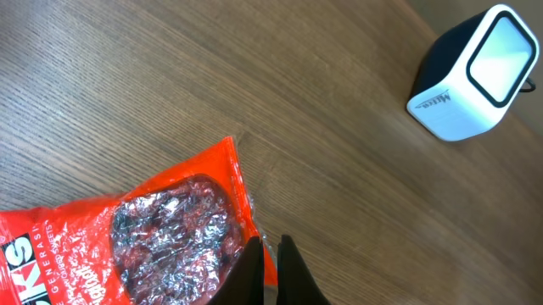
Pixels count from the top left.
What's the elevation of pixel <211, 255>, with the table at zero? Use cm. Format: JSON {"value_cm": 3.9}
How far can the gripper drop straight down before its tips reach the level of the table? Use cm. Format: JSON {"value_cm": 12.6}
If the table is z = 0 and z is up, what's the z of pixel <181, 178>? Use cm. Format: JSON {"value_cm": 3.2}
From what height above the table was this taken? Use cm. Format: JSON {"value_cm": 21.7}
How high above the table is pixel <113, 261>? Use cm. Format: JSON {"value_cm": 3.3}
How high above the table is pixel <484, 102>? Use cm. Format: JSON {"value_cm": 6.3}
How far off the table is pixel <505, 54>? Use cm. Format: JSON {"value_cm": 8.0}
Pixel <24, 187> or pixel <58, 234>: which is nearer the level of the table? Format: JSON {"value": "pixel <24, 187>"}
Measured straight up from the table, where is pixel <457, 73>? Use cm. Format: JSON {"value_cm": 6.3}
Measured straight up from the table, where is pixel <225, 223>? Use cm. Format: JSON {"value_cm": 3.8}
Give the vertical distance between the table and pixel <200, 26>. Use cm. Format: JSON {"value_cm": 0.0}
